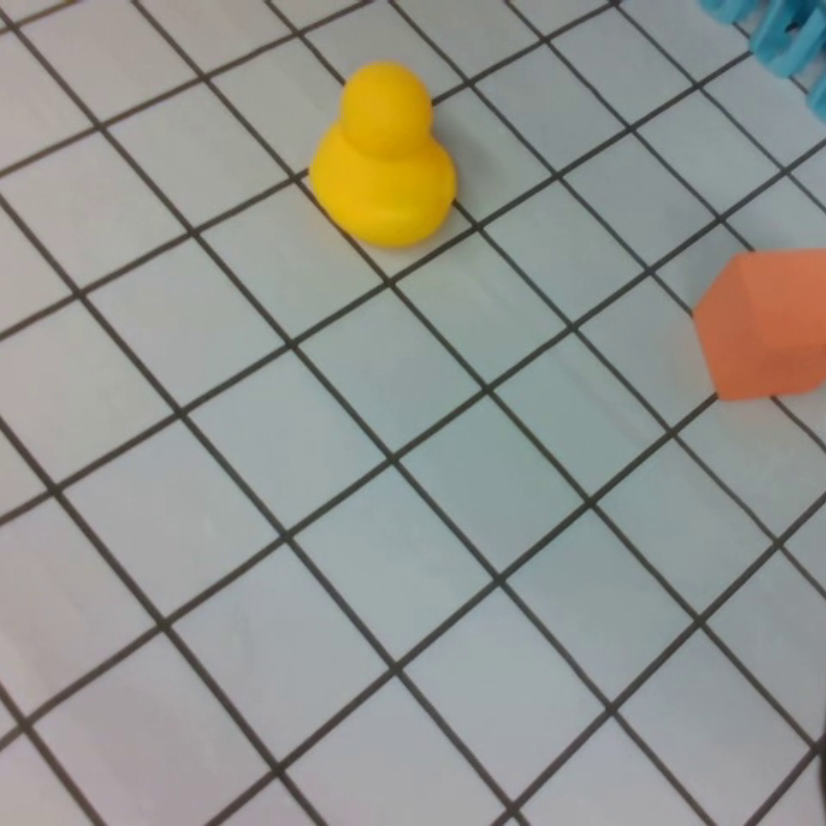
**Question:** Of the two ends of the x-interval covering the yellow duck and the orange block near column 776, row 319, which, left or right, is set by the yellow duck?
**Answer:** Left.

**Question:** If I exchange the positions of the orange block near column 776, row 319 and the yellow duck, which way does the orange block near column 776, row 319 travel in this photo, left or right?
**Answer:** Left.

